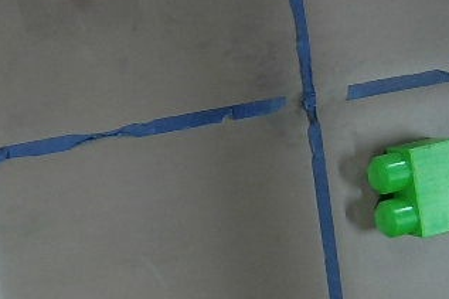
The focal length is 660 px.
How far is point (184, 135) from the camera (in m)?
0.451
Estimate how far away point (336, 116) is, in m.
0.467
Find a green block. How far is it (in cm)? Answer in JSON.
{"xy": [418, 176], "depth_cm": 44.4}
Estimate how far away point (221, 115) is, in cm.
45.4
